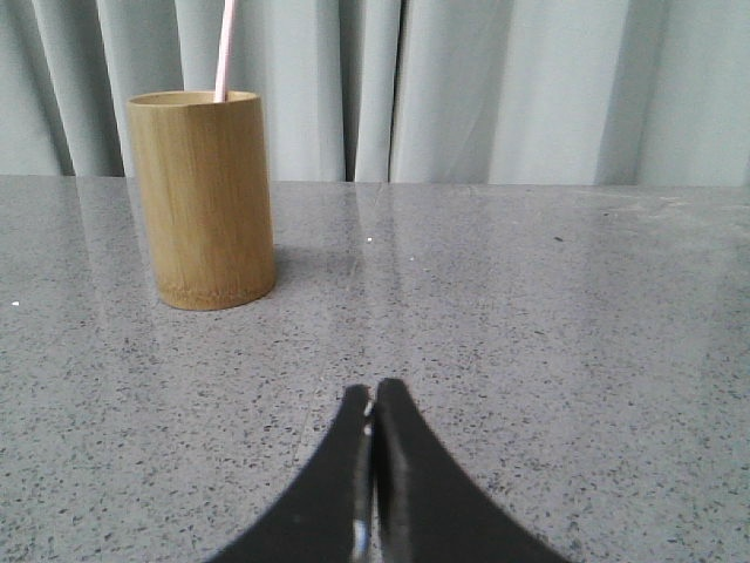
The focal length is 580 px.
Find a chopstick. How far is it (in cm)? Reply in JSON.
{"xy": [223, 49], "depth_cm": 38.2}
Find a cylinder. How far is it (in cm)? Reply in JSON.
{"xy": [204, 198], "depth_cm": 34.0}
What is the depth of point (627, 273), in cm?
42.2
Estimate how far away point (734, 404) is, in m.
0.276
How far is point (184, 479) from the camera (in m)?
0.233
